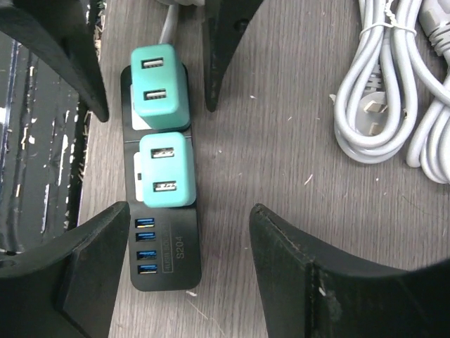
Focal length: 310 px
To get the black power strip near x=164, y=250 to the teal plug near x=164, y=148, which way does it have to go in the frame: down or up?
up
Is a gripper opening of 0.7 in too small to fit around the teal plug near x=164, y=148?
yep
